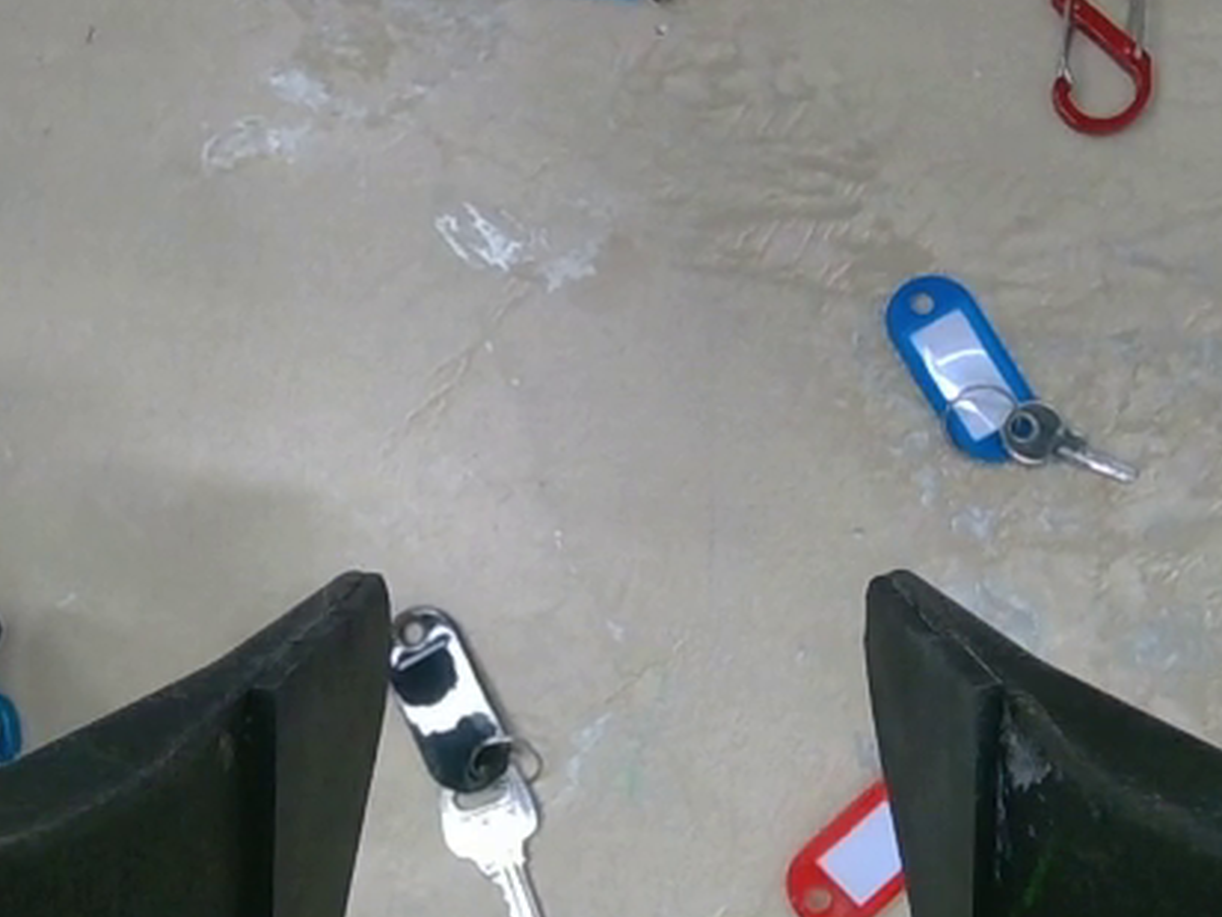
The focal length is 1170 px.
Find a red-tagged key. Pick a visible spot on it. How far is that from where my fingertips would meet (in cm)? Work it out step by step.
Where the fingertips would meet: pixel (624, 596), depth ~ 15.0 cm
Red-tagged key: pixel (846, 873), depth ~ 27.0 cm
Forward = object depth - fingertip depth = 27.0 - 15.0 = 12.0 cm
Right of the fingertips ~ 5.1 cm
Down from the fingertips ~ 7.8 cm
Straight-line distance = sqrt(forward**2 + right**2 + down**2) = sqrt(12.0**2 + 5.1**2 + 7.8**2) = 15.2 cm
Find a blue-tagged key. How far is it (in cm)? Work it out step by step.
Position in the image: (974, 384)
Edge pixels: (910, 284), (999, 428)
Span in the image = sqrt((999 - 910)**2 + (428 - 284)**2) = 169 px
Actual span ~ 4.1 cm
Distance from the camera = focal length * actual span / span in the image = 1170 * 4.1 / 169 = 28.4 cm
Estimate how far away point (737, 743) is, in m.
0.283
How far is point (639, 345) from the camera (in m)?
0.298
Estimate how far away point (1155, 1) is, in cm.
28.2
